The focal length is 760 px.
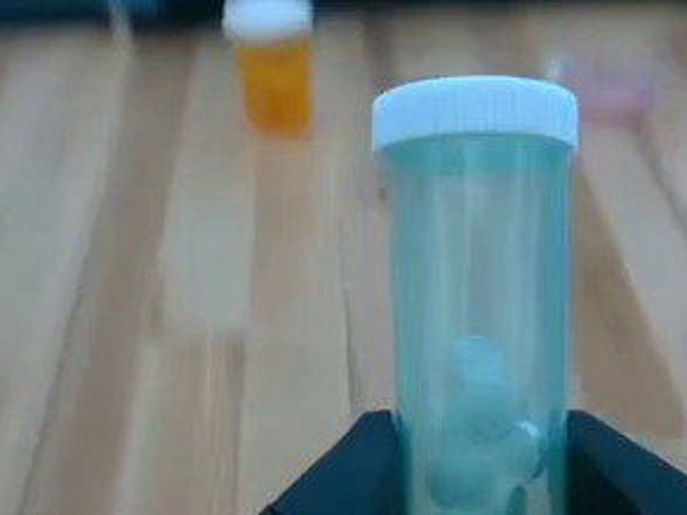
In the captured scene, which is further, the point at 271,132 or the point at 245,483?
the point at 271,132

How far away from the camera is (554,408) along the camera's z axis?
0.095m

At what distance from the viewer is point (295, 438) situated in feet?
0.970

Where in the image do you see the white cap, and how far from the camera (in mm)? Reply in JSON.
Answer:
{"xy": [476, 116], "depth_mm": 95}

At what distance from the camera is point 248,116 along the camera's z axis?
1.489 feet

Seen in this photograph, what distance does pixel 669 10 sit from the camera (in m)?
0.539

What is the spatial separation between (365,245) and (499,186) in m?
0.281

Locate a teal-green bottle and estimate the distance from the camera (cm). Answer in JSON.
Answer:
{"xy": [476, 335], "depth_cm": 9.5}

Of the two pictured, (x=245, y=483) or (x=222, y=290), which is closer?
(x=245, y=483)

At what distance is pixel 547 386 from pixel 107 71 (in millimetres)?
469

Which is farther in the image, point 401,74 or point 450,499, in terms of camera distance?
point 401,74

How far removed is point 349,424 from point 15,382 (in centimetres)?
14.3

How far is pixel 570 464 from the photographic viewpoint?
0.089 metres

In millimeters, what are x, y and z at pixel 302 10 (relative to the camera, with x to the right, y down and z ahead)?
(-21, -132, 423)

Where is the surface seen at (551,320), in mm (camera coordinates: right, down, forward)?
(27, 8, 97)

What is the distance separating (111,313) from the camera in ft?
1.154

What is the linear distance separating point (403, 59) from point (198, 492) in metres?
0.324

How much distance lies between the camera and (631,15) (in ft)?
1.765

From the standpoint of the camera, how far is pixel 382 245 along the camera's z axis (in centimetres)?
37.5
